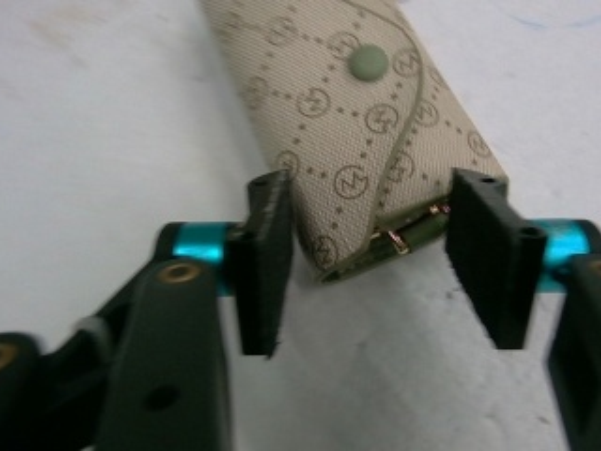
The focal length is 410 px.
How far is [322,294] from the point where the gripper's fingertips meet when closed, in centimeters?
2.0

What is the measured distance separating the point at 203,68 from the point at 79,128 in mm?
46

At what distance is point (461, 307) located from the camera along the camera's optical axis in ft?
0.375

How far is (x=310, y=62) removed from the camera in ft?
0.373

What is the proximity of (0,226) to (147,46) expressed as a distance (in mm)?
79

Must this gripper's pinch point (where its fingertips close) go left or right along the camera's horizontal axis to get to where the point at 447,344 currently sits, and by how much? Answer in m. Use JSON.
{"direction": "right", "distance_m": 0.022}

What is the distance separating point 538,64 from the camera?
147 mm

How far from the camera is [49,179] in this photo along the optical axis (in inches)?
5.36

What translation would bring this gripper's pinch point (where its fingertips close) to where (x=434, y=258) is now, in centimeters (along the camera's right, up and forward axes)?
(2.1, -0.3, 0.7)

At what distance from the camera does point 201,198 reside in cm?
13.1

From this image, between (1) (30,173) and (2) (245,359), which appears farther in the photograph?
(1) (30,173)

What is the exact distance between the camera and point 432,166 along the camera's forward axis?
0.104 metres

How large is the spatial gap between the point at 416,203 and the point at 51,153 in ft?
0.386

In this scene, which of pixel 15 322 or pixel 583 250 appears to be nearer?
pixel 583 250

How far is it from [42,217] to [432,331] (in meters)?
0.121

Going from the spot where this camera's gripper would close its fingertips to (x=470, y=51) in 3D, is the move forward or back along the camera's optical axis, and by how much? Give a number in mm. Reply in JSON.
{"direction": "forward", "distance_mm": 39}

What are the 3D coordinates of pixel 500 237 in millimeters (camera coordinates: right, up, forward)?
(39, -2, 76)

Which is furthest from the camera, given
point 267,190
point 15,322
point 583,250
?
point 15,322

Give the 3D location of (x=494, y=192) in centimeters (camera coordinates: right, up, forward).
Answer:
(4.3, 0.7, 8.6)

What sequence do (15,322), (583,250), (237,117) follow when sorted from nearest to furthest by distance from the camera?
(583,250) < (15,322) < (237,117)

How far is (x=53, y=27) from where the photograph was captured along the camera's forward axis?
0.161 meters

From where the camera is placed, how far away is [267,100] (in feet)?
0.377

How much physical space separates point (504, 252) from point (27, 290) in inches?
4.96

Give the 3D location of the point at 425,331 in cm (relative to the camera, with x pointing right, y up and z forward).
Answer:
(3.5, -3.0, 11.2)

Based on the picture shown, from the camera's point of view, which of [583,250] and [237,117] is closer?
[583,250]

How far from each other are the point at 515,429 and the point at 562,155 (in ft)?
0.295

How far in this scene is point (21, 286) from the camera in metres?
0.123
